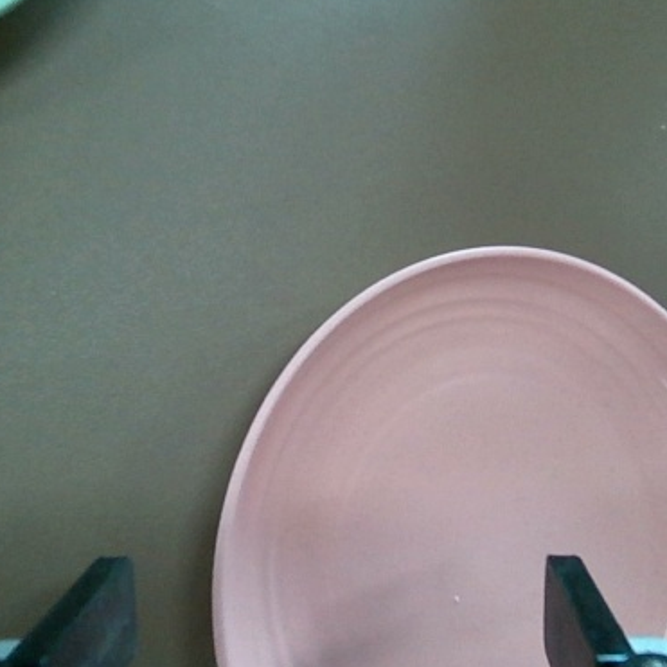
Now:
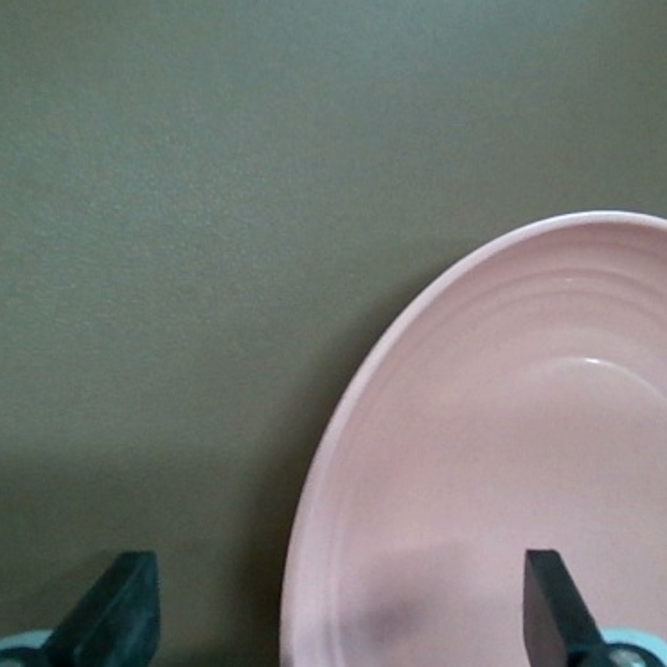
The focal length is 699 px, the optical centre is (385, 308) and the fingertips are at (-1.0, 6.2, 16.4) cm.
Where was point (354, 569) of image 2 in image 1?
[295, 611]
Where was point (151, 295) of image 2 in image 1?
[69, 424]
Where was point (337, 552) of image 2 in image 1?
[274, 603]
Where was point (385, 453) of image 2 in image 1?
[301, 504]
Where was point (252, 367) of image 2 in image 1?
[169, 460]
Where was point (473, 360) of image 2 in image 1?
[363, 405]
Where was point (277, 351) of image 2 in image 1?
[188, 441]
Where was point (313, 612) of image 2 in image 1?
[260, 660]
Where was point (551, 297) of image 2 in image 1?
[423, 333]
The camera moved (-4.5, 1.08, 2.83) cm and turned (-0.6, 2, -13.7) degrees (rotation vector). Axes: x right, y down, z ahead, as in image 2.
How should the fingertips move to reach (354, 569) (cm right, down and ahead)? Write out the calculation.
Same point in image 1: (295, 611)
Lens distortion: small
Without the rotation = (295, 611) rotated by (0.6, -2, 13.7) degrees = (202, 572)
Disparity in x = 202 - 354 = -152 px
Pixels from centre = 202 - 385 = -183 px
Depth = (focal length × move right - pixels from centre × move ahead) / disparity = (699 × (-4.5) - (-183) × 2.83) / (-152) = (-3145.5 - (-517.89)) / (-152) = -2627.61 / (-152) = 17.3 cm
Right of the camera = (x - centre x) × depth / focal length = (354 - 385) × 17.3 / 699 = -0.8 cm
Down from the camera = (y - centre y) × depth / focal length = (569 - 308) × 17.3 / 699 = 6.5 cm
Offset = (right, down, depth) - fingertips = (-0.8, 6.5, 17.3) - (-1.0, 6.2, 16.4) = (0.2, 0.3, 0.9) cm
Between the fingers? maybe
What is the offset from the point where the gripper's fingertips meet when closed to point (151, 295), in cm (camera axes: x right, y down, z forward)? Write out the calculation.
Same point in image 1: (69, 424)
Lens distortion: small
Without the rotation = (69, 424) rotated by (0.6, -2, 13.7) degrees = (22, 336)
Disparity in x = 22 - 151 = -129 px
Pixels from centre = 22 - 385 = -363 px
Depth = (focal length × move right - pixels from centre × move ahead) / disparity = (699 × (-4.5) - (-363) × 2.83) / (-129) = (-3145.5 - (-1027.29)) / (-129) = -2118.21 / (-129) = 16.4 cm
Right of the camera = (x - centre x) × depth / focal length = (151 - 385) × 16.4 / 699 = -5.5 cm
Down from the camera = (y - centre y) × depth / focal length = (295 - 308) × 16.4 / 699 = -0.3 cm
Offset = (right, down, depth) - fingertips = (-5.5, -0.3, 16.4) - (-1.0, 6.2, 16.4) = (-4.5, -6.5, 0.0) cm
Between the fingers? no
